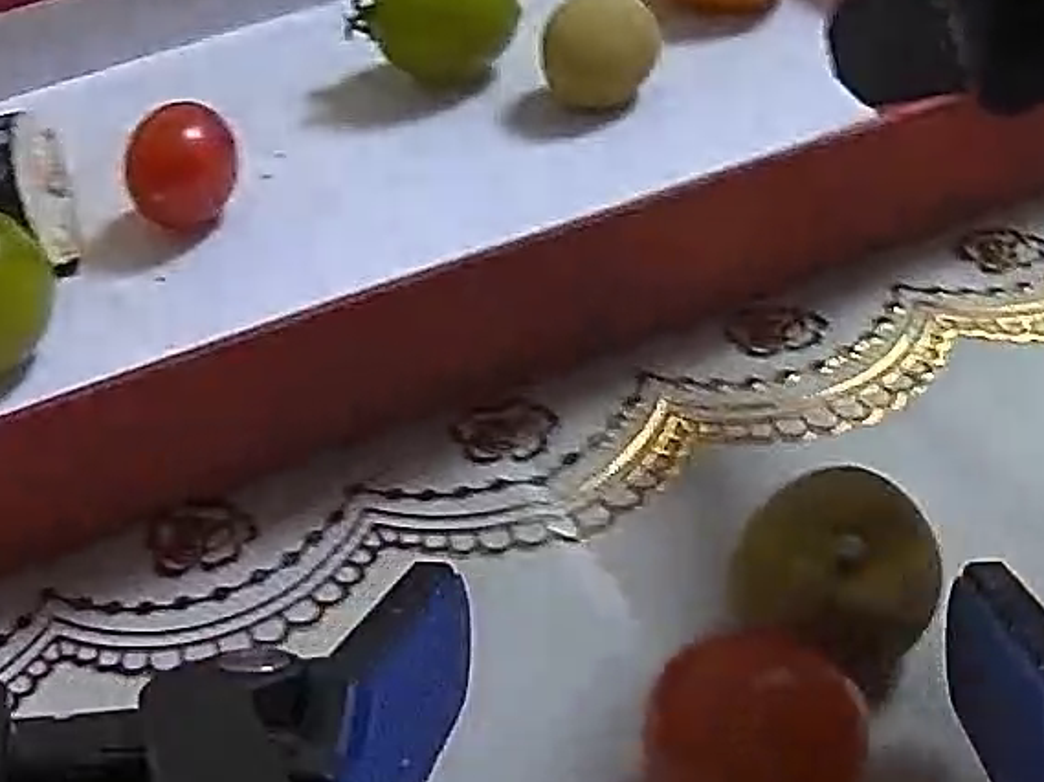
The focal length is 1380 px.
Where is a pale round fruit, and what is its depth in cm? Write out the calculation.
Position in the image: (600, 44)
Opposite edges: (536, 51), (661, 51)
Span in pixels = 661 − 536 = 125 px
True span ≈ 2.8 cm
Distance = focal length × true span / span in pixels = 1380 × 2.8 / 125 = 30.9 cm
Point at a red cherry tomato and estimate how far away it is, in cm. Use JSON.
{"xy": [178, 164], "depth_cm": 26.9}
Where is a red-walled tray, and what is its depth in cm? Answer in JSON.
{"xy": [285, 412], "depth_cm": 20.8}
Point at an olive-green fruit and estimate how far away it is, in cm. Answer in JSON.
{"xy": [839, 558], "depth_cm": 17.2}
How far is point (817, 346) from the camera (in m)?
0.244
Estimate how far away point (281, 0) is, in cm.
36.7
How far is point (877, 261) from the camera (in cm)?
26.7
